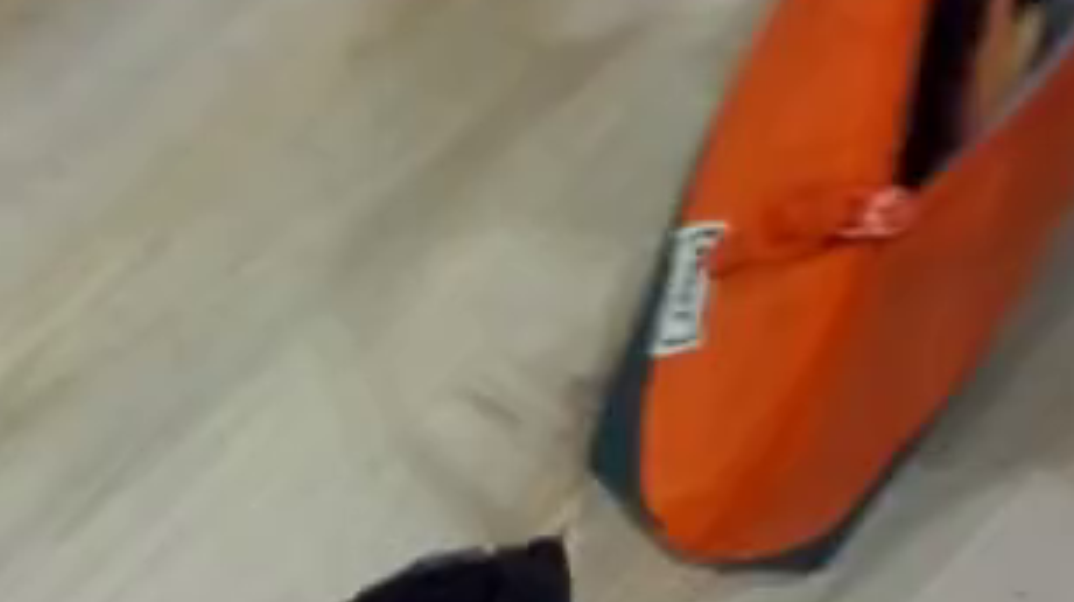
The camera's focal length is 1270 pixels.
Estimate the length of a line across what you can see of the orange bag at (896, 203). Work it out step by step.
Physical span ≈ 9.4 cm
Opposite edges: (721, 116), (1031, 271)
Span in pixels = √((1031 - 721)² + (271 - 116)²) = 347 px
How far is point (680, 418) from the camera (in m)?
0.33
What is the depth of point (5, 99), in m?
0.39
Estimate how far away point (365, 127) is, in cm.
39.5
